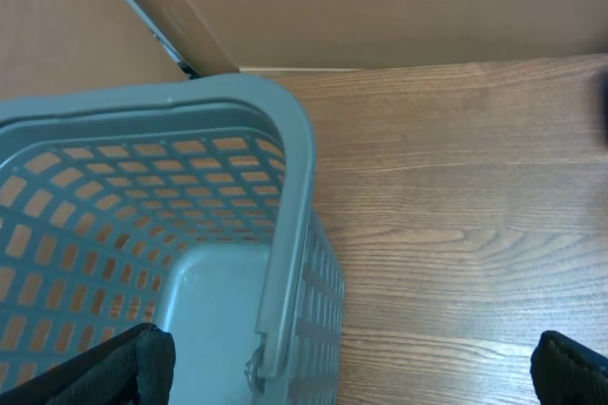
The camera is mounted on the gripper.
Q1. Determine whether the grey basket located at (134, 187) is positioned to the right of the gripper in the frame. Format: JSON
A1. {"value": false}

